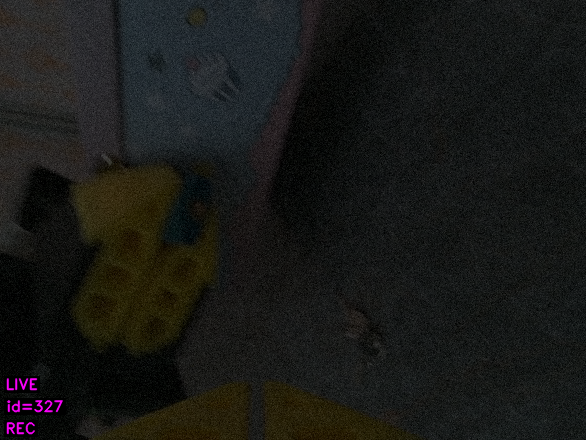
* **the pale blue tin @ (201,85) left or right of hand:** left
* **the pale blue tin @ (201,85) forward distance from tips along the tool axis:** 3 inches
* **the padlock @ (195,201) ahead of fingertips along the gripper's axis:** 3 inches
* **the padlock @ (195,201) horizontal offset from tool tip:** left: 1 inch
